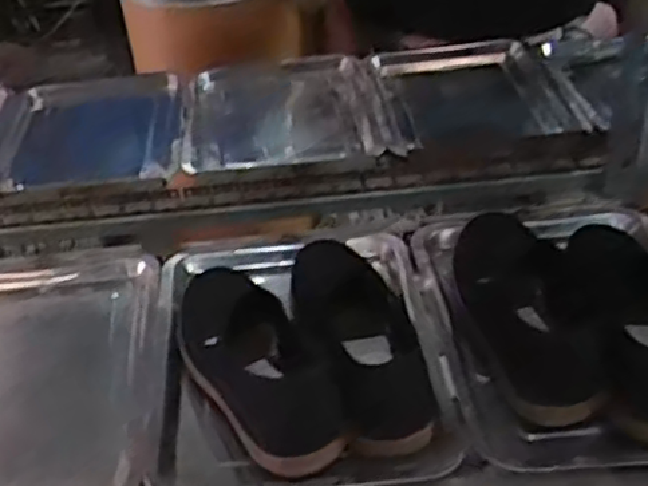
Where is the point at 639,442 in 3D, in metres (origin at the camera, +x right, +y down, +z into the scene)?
(0.256, 0.162, 0.689)

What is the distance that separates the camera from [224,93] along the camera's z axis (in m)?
1.47

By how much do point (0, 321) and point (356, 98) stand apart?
0.71 m

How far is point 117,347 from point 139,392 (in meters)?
0.08

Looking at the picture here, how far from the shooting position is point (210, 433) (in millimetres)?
765

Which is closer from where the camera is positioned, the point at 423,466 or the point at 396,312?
the point at 423,466

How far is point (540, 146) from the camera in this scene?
124.0cm

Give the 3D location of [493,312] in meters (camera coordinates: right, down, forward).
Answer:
(0.158, 0.066, 0.800)

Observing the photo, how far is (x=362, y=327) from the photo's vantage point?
2.787 feet

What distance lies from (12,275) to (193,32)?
3.841 feet

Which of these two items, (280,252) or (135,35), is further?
(135,35)

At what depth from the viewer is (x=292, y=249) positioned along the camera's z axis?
94.3cm

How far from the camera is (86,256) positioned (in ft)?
3.12

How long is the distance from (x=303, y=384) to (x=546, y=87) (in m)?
0.93

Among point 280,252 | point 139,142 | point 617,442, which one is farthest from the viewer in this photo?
point 139,142

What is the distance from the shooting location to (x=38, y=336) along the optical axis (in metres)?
0.90

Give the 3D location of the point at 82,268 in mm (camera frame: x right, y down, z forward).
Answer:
(-272, 29, 950)

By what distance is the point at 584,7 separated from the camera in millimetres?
2608

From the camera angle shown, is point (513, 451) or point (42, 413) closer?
point (513, 451)

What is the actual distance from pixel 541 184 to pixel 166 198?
18.99 inches

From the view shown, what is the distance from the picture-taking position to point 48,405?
2.652 feet

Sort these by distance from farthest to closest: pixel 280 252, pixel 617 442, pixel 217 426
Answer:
pixel 280 252 → pixel 217 426 → pixel 617 442

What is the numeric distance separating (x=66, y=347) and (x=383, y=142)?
56.3cm
